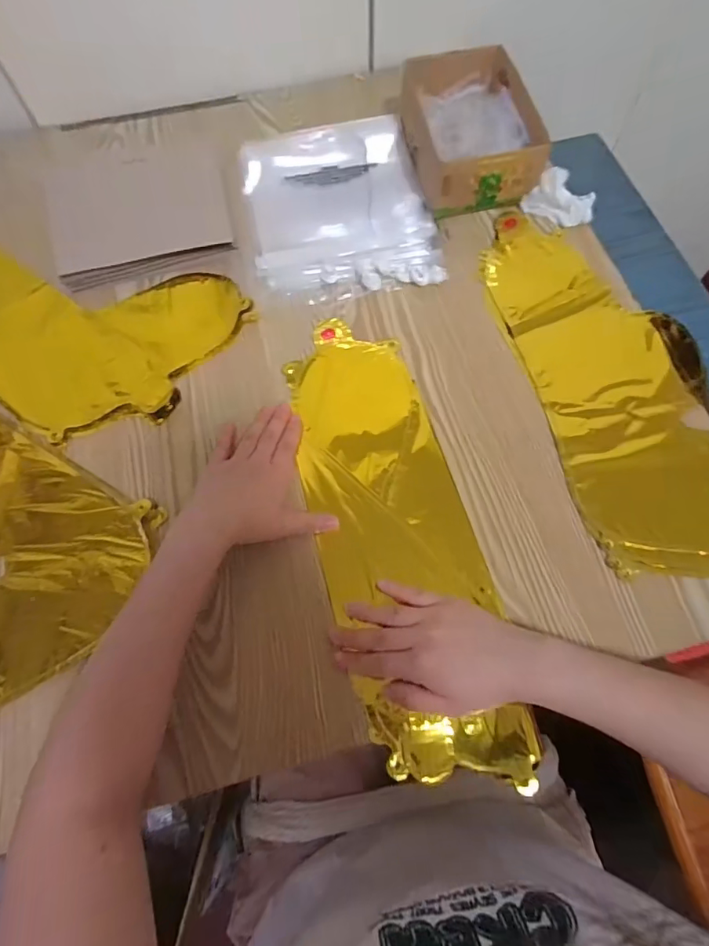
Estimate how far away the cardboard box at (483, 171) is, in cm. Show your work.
Opposite edges: (460, 50), (487, 209)
Real size ~ 18.9 cm
Size in the image = sqrt((487 - 460)**2 + (209 - 50)**2) = 161 px
Focal length ~ 490 px
Depth = focal length * real size / size in the image = 490 * 18.9 / 161 = 57.5 cm
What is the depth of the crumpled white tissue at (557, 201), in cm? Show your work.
Opposite edges: (539, 181), (591, 222)
Real size ~ 7.5 cm
Size in the image = sqrt((591 - 539)**2 + (222 - 181)**2) = 66 px
Depth = focal length * real size / size in the image = 490 * 7.5 / 66 = 55.7 cm
